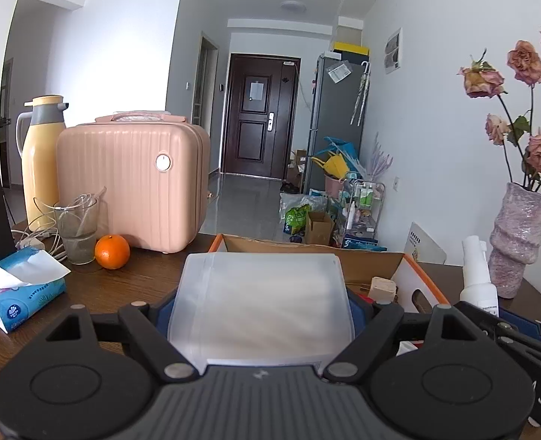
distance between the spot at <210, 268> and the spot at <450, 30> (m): 1.60
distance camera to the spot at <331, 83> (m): 2.66
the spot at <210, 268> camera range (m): 0.13
